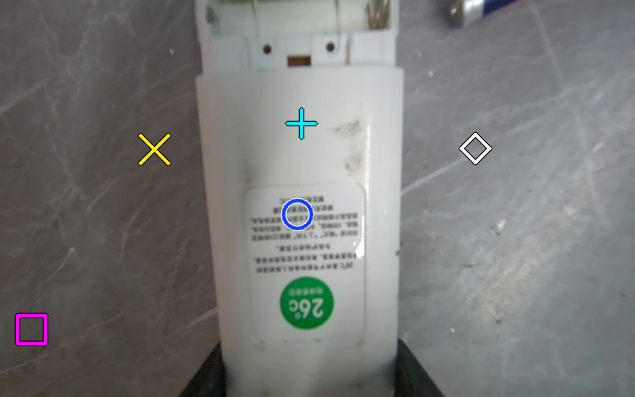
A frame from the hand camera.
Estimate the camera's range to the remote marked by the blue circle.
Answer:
7.2 centimetres.
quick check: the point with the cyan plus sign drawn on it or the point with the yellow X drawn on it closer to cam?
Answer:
The point with the cyan plus sign drawn on it.
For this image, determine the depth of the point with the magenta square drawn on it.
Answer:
14.3 centimetres.
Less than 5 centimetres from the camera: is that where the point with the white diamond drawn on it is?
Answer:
No.
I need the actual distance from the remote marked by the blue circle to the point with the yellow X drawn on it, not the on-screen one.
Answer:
7.1 centimetres.
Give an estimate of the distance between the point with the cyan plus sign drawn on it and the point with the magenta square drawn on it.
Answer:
18.9 centimetres.
